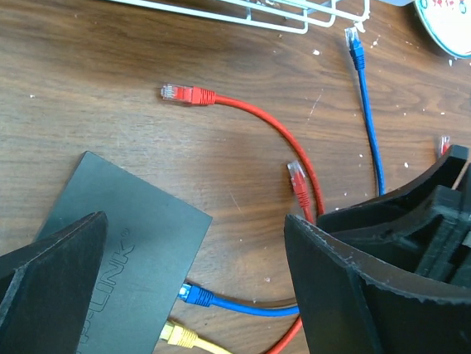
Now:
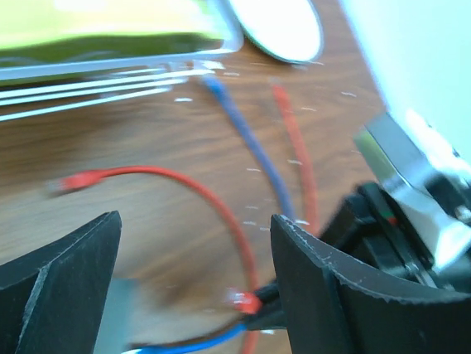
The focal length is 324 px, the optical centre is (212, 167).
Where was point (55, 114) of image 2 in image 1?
[188, 20]
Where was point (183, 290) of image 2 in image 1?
[250, 248]
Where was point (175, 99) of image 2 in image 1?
[309, 50]
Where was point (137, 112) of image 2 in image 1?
[267, 48]
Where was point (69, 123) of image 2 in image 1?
[199, 34]
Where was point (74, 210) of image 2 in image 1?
[176, 125]
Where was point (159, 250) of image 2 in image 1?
[241, 199]
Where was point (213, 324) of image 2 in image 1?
[266, 294]
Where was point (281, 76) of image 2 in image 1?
[424, 65]
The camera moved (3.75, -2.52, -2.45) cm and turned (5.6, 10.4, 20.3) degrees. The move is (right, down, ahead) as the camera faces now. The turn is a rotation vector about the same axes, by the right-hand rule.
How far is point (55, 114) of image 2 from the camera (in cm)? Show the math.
Same point in image 1: (188, 20)
Lens distortion: small
With the camera's turn undone = (188, 20) rotated by (-5.6, -10.4, -20.3) degrees = (85, 78)
Parallax in y = 78 - 114 = -36 px
Pixels from centre = 78 - 167 = -89 px
Depth = (focal length * move down - pixels from centre * move ahead) / parallax = (324 * (-2.52) - (-89) * (-2.45)) / (-36) = (-816.48 - 218.05) / (-36) = -1034.53 / (-36) = 28.7 cm
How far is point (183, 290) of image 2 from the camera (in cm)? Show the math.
Same point in image 1: (250, 248)
Lens distortion: small
With the camera's turn undone = (250, 248) rotated by (-5.6, -10.4, -20.3) degrees = (224, 272)
Parallax in x = 224 - 183 = 41 px
Pixels from centre = 224 - 212 = 12 px
Depth = (focal length * move right - pixels from centre * move ahead) / parallax = (324 * 3.75 - 12 * (-2.45)) / 41 = (1215 - (-29.4)) / 41 = 1244.4 / 41 = 30.4 cm
